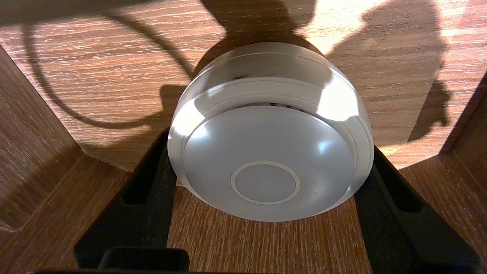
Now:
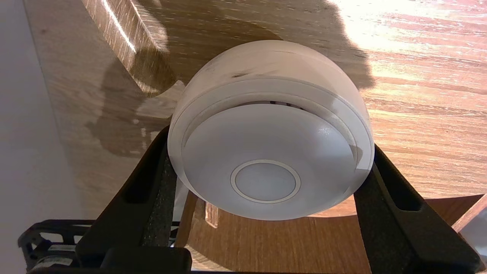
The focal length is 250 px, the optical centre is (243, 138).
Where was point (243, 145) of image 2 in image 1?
moved
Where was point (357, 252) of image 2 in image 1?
[337, 260]
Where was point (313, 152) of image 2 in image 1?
moved
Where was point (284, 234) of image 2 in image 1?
[197, 230]
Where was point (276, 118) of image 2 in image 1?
moved
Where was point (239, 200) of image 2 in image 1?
moved
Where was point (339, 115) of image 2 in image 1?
moved
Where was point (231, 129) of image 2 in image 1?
moved
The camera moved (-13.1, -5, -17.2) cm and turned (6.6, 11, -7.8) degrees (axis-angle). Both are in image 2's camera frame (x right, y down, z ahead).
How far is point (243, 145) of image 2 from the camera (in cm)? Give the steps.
In image 1: it moved, so can't triangulate
Depth ≈ 9.7 cm
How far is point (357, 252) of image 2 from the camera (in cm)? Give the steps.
In image 1: (337, 260)
Lens distortion: small
Without the rotation = (337, 260) rotated by (-6.6, -11, 7.8) degrees = (270, 300)
Disparity in x = 270 - 357 = -87 px
Pixels from centre = 270 - 243 = 27 px
Depth = (focal length * move right - pixels from centre * move ahead) / disparity = (250 * (-13.1) - 27 * (-17.2)) / (-87) = (-3275 - (-464.4)) / (-87) = -2810.6 / (-87) = 32.3 cm
